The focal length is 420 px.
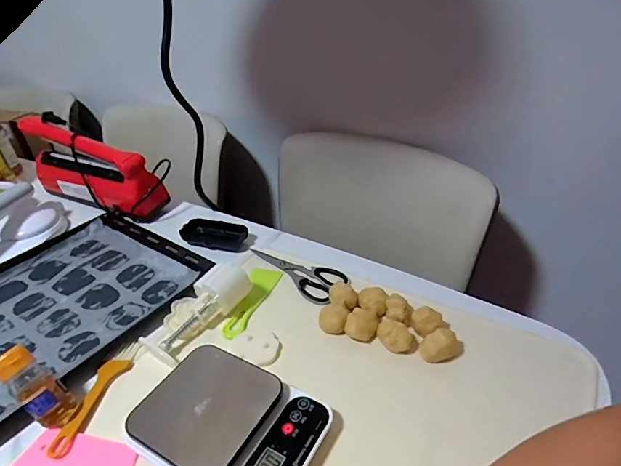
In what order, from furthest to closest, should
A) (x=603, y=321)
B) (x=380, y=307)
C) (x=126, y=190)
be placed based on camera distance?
1. (x=603, y=321)
2. (x=126, y=190)
3. (x=380, y=307)

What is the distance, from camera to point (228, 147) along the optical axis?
101.4 centimetres

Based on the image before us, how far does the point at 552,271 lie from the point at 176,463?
2.629 ft

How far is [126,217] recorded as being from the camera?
2.537 ft

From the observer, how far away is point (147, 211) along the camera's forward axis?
778 millimetres

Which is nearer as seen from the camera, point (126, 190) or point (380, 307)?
point (380, 307)

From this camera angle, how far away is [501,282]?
36.18 inches

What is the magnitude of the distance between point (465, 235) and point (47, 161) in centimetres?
81.8

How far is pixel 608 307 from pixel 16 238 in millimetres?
1125

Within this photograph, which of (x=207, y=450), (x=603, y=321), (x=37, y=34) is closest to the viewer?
(x=207, y=450)

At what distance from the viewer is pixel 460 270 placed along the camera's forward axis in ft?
2.52

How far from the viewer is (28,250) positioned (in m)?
0.71

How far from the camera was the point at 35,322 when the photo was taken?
0.58 meters

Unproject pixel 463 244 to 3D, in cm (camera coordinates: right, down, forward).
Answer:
(27.2, 2.1, 74.1)

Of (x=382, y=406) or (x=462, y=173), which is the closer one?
(x=382, y=406)

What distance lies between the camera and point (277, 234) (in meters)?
0.72

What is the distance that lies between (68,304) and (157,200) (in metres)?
0.25

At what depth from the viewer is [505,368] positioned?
47.6 centimetres

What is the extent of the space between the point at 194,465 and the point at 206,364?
0.359 ft

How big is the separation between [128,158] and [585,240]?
0.85m

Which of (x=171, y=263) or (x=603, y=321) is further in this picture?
(x=603, y=321)

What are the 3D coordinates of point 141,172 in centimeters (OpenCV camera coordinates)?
(-29.3, -10.5, 74.2)

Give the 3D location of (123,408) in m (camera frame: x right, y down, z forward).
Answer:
(-0.207, 0.193, 0.464)
